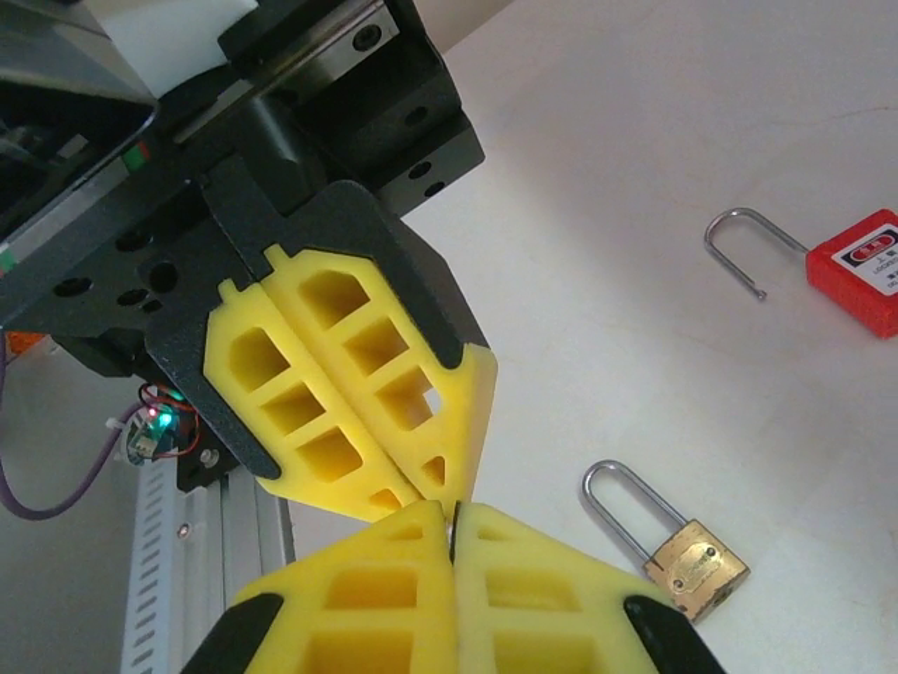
**Question:** Going sideways from the right border of the picture to the brass padlock at 688,563, would the path cross the red padlock at 856,268's horizontal position?
**Answer:** yes

**Question:** Which way, left or right in the image, would the brass padlock at 688,563 be shoved if the red padlock at 856,268 were pushed straight into it?
**Answer:** left

